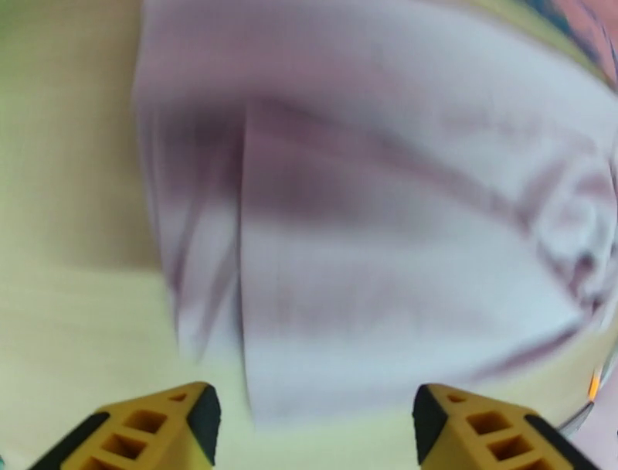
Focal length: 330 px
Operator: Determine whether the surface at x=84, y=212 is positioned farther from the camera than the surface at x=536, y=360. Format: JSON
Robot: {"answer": false}
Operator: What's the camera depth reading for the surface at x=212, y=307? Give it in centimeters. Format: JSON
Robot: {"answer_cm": 12.8}
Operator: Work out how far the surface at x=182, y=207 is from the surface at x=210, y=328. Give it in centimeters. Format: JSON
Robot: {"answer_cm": 5.3}
